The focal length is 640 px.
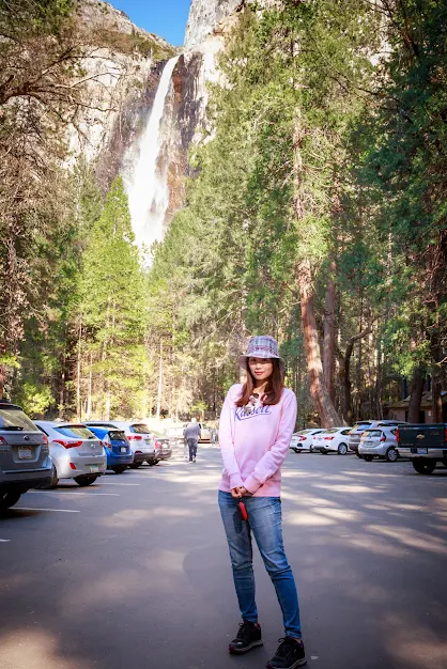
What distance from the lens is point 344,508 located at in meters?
11.4

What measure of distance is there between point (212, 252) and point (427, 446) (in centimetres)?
3173

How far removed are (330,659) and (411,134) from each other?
2007cm

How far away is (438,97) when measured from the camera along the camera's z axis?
18.9 meters

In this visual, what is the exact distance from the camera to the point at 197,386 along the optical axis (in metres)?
67.4

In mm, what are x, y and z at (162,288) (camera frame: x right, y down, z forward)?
(-5979, -4523, 62293)

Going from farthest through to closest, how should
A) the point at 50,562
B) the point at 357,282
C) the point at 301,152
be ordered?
the point at 357,282, the point at 301,152, the point at 50,562

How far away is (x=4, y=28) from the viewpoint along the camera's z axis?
475 inches

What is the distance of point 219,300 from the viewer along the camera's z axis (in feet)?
162

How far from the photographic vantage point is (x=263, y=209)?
33.8 meters

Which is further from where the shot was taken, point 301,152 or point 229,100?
point 229,100

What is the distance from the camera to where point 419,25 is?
64.6 feet

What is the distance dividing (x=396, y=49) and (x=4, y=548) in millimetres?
22485

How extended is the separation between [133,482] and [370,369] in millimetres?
50453

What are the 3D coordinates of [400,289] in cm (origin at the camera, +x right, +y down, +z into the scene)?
(642, -165, 2325)

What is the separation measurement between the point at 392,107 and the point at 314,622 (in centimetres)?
2351

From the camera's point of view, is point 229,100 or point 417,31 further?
point 229,100

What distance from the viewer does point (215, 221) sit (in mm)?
46972

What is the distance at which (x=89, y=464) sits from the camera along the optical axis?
592 inches

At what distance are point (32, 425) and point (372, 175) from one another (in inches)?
722

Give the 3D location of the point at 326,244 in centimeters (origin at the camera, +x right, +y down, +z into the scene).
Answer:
(512, -448, 3176)

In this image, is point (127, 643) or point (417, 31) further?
point (417, 31)

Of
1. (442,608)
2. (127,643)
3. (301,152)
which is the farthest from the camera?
(301,152)
